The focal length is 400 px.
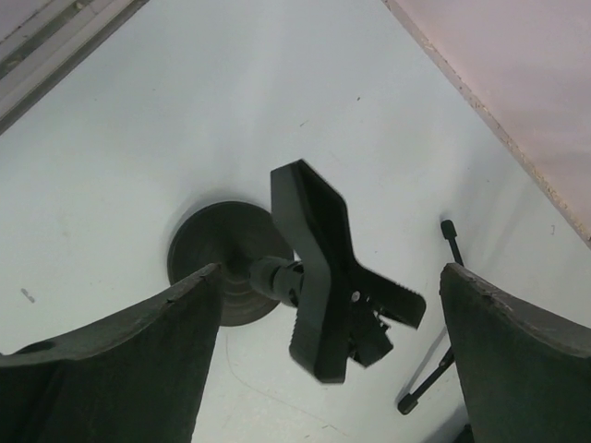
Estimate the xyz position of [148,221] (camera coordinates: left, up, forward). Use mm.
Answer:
(120, 0, 342)

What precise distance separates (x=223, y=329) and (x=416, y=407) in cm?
23.7

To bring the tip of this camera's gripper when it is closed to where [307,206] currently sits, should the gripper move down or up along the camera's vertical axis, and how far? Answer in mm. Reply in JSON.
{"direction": "up", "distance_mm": 24}

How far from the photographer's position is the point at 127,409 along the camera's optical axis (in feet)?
0.274

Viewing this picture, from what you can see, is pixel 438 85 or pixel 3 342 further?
pixel 438 85

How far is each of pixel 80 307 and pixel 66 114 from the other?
0.491 ft

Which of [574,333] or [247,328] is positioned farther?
[247,328]

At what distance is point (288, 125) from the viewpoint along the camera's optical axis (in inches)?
15.17

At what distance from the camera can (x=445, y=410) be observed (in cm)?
44.3

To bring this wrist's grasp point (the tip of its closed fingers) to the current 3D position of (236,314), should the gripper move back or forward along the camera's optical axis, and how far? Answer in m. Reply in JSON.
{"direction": "forward", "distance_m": 0.208}

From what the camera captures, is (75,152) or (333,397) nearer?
(75,152)

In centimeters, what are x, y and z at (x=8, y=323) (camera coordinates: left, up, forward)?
(20.7, -7.4, 30.9)

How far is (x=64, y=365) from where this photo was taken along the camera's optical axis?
0.214 ft

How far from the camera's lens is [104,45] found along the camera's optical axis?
335 millimetres

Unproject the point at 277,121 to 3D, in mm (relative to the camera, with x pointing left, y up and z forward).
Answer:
(16, 95, 382)

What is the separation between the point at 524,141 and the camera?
19.37 inches

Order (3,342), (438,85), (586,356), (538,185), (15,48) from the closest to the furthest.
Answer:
(586,356), (3,342), (15,48), (438,85), (538,185)

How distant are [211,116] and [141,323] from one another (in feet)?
0.969

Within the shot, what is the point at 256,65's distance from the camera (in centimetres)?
37.6

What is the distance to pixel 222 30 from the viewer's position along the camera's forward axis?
366 millimetres

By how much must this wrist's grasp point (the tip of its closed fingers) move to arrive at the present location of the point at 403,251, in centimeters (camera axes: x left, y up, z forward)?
(-10.5, -1.4, 27.8)

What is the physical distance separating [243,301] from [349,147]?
18.6 centimetres

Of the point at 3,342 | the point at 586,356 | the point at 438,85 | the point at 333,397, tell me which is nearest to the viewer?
the point at 586,356

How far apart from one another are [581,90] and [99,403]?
0.487 metres

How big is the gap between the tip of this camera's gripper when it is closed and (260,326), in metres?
0.241

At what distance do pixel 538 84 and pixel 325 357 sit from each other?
0.426 meters

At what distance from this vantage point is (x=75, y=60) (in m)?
0.330
